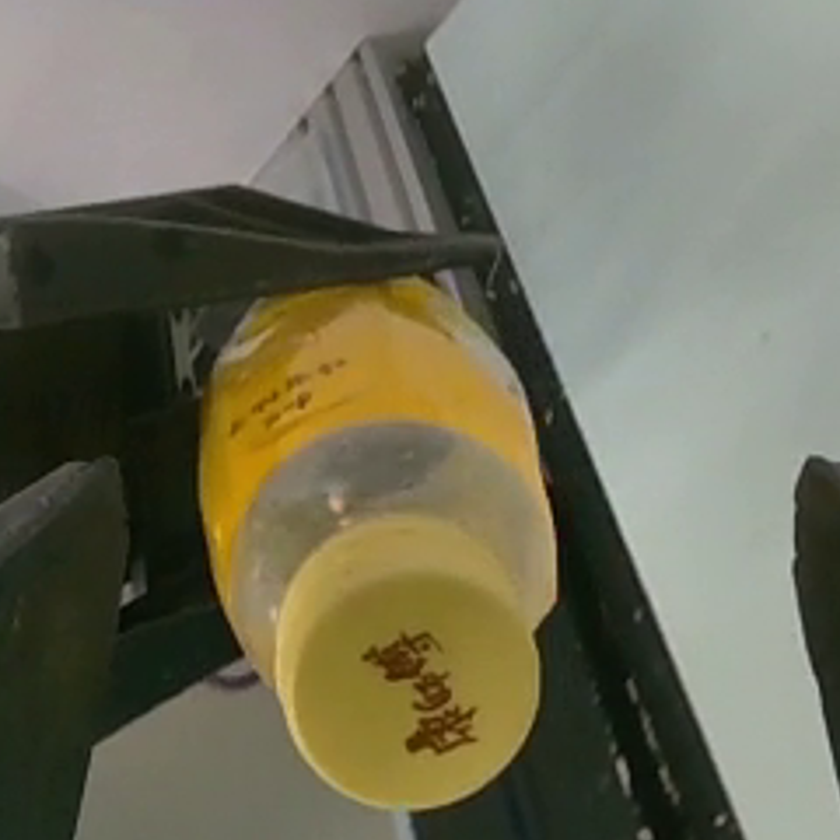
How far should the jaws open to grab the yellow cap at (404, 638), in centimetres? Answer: 3.0 cm
